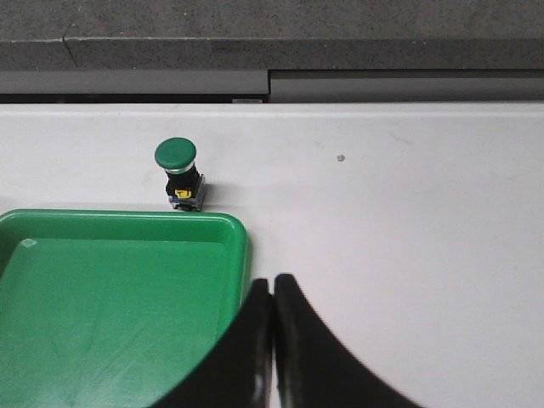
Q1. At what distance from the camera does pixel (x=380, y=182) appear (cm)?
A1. 45.5

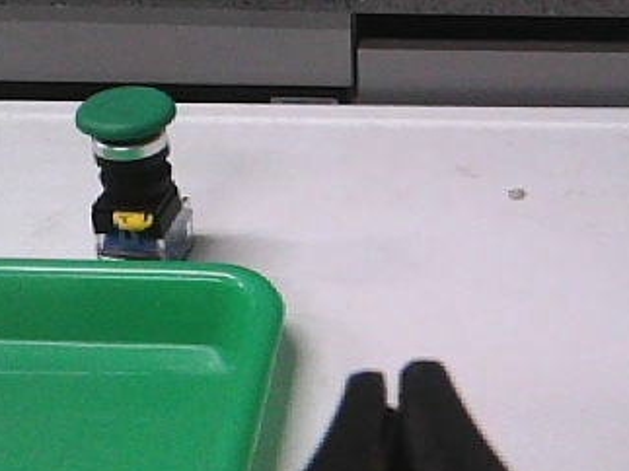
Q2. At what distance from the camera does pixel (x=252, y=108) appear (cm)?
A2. 54.5

